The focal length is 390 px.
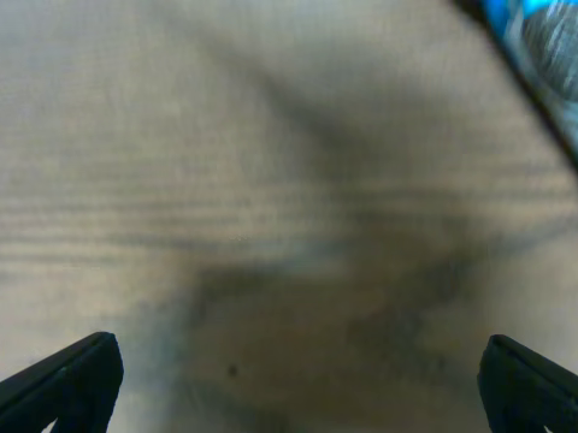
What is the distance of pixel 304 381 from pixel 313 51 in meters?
0.134

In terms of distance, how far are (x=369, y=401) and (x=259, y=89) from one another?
0.423ft

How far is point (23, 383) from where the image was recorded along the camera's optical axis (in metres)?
0.069

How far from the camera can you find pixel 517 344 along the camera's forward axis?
8.4 centimetres

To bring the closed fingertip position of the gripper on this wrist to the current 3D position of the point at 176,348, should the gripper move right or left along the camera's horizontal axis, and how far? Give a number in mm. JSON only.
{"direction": "left", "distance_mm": 43}

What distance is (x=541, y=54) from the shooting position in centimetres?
12.0

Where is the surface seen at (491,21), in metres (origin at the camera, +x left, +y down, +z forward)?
(-0.077, -0.074, 0.145)

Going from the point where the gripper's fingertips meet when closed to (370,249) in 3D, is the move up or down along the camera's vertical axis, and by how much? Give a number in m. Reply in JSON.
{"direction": "up", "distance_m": 0.022}

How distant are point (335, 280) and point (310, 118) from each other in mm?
67

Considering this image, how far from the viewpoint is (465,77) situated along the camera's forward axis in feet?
0.506

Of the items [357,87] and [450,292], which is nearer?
[450,292]

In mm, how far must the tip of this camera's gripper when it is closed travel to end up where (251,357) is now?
49

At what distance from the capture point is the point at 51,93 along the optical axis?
0.188m

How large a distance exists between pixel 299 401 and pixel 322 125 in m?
0.104

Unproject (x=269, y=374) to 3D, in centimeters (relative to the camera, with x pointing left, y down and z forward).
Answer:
(0.7, 5.5, 13.6)

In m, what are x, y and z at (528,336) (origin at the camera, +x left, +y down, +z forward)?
(-0.078, 0.039, 0.125)

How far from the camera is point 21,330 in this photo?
15.7cm

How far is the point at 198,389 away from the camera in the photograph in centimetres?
13.9

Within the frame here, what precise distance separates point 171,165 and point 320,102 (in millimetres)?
68

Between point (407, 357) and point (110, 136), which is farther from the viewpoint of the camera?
point (110, 136)

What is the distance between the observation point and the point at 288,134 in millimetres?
161

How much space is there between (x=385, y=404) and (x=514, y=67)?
0.446ft

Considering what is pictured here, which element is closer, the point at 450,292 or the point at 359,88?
the point at 450,292

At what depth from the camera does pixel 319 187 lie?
5.98 inches

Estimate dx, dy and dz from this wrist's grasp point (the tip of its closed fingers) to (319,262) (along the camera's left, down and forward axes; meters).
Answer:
(-0.010, -0.017, 0.049)
